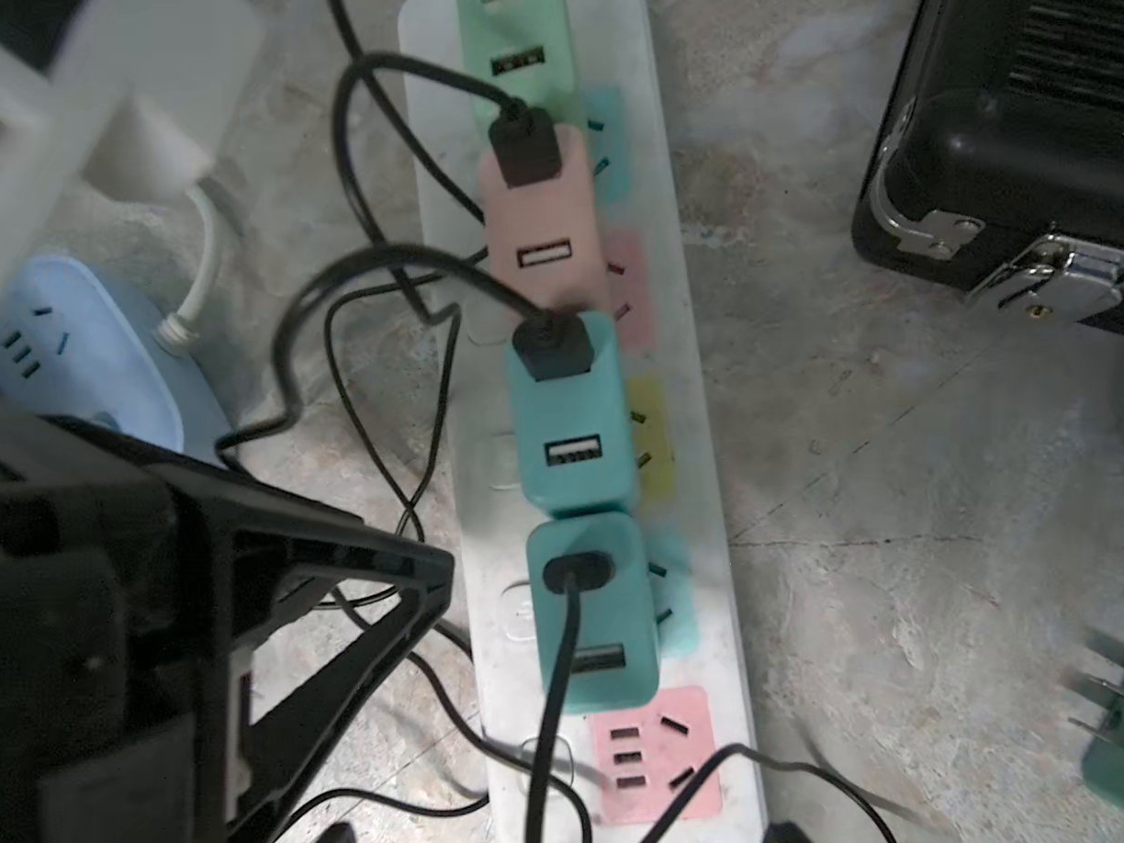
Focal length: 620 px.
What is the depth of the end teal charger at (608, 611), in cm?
13.3
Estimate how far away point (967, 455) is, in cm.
19.6
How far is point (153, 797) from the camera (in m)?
0.078
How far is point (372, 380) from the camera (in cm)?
21.9
